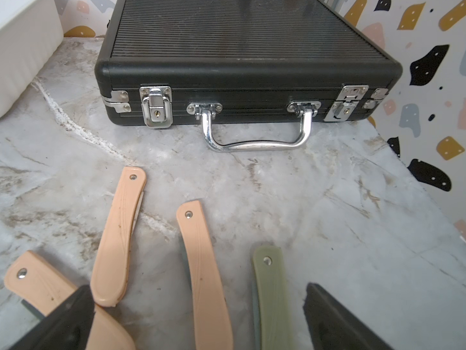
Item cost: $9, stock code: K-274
Does the sage-green knife near [268, 308] sit on the left-hand side of the gripper in this picture? Nope
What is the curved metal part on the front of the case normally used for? Carrying the case
Would the hand remain short of the sage-green knife near [268, 308] following a 50 millimetres forward move along its axis? Nope
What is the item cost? $9
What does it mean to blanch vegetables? Boil briefly, then cool in ice water
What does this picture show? A black case with silver latches sits on a marble-patterned surface, with three peach-coloured folding-knife-like objects and a sage-green one in front of it.
